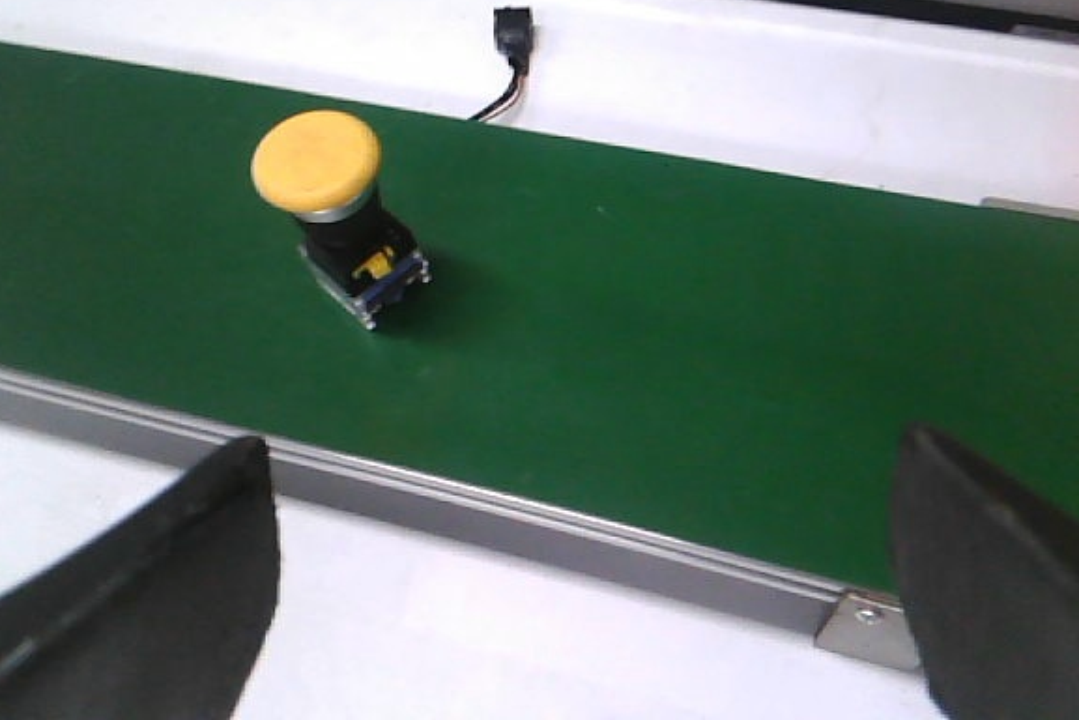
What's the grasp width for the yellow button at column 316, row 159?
1.4 in.
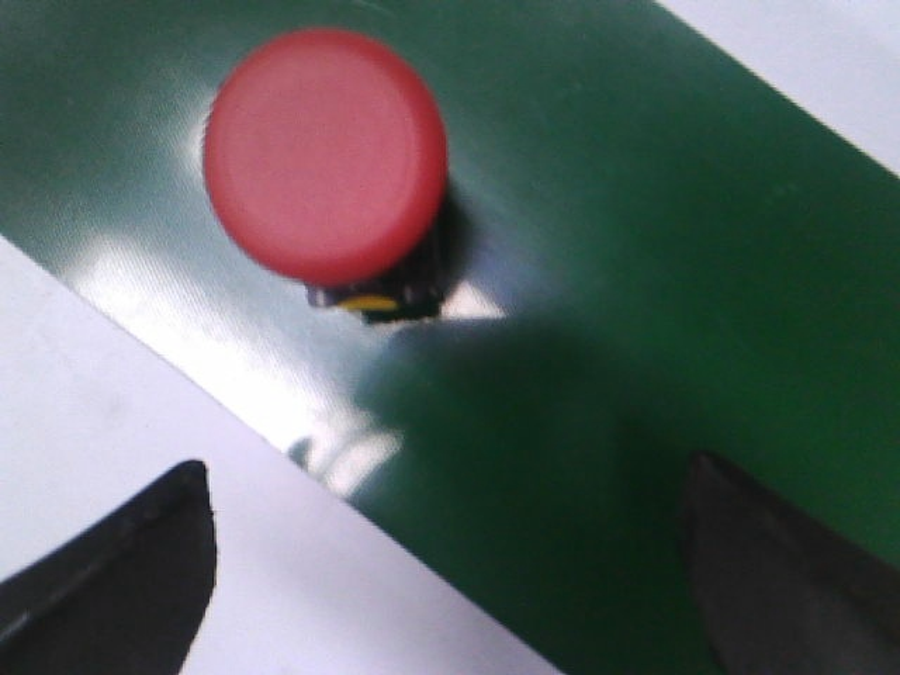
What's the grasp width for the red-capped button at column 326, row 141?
1.4 in.
